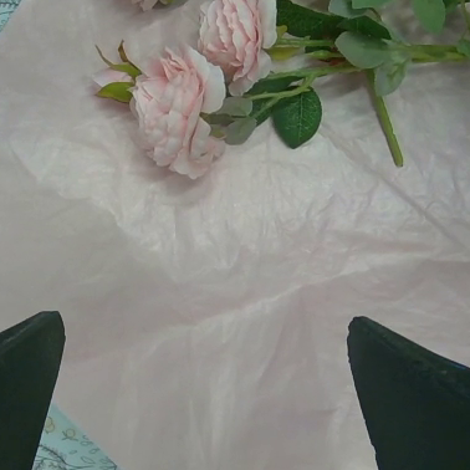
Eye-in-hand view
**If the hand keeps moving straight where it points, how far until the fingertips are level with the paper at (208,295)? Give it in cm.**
11.9 centimeters

